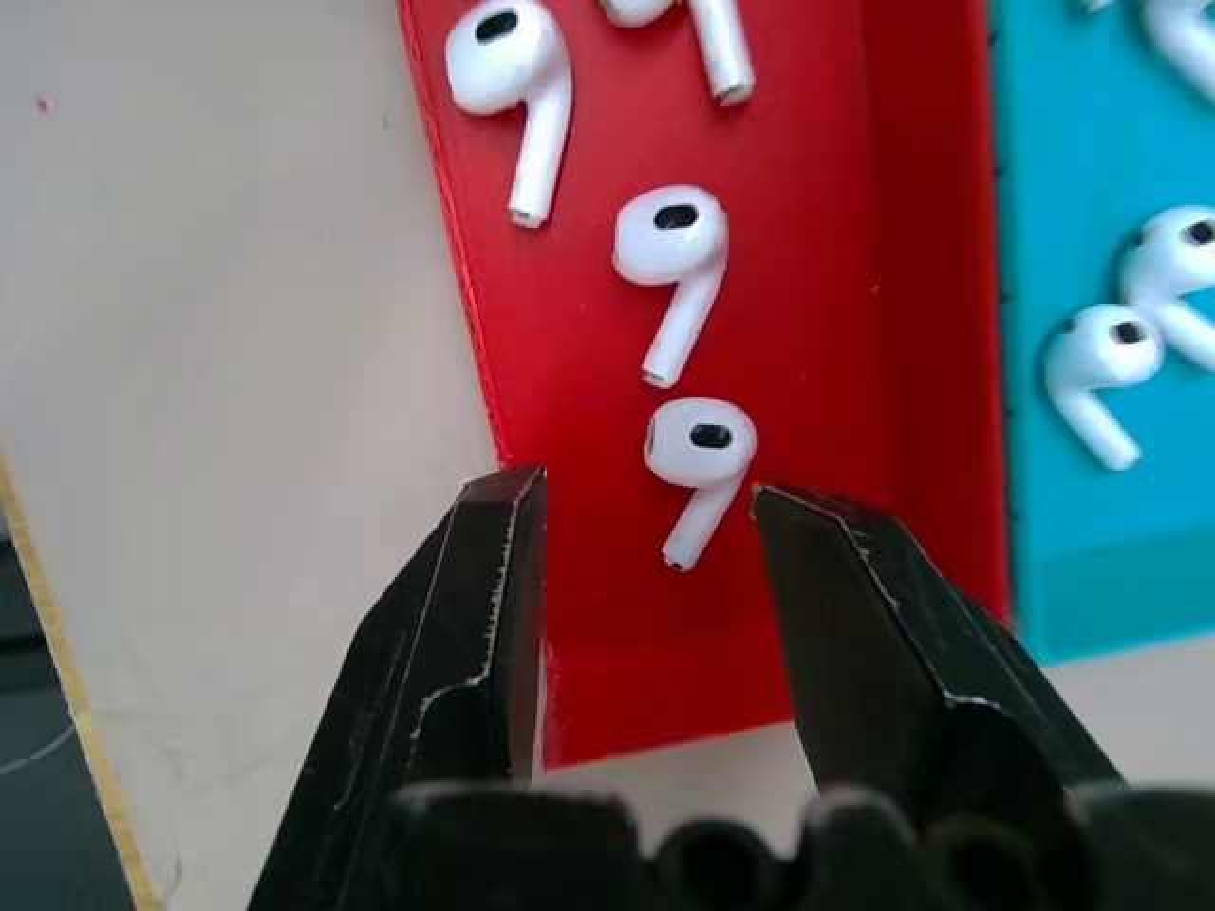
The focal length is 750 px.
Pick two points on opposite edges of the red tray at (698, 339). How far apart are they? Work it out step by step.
True size ≈ 7.9 cm
Edge pixels: (482, 382), (995, 281)
Size in pixels = √((995 - 482)² + (382 - 281)²) = 523 px
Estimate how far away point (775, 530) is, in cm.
10.6
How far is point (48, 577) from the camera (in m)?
0.127
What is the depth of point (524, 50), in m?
0.105
